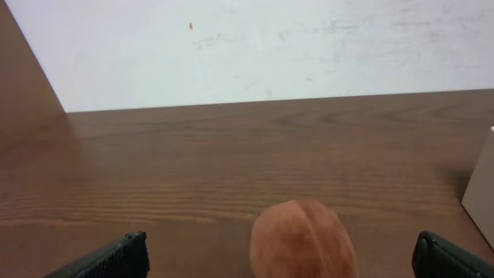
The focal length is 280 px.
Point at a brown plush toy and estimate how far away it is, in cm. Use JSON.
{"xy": [302, 251], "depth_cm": 19.5}
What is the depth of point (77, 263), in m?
0.072
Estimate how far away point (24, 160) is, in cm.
48.8
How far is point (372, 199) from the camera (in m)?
0.342
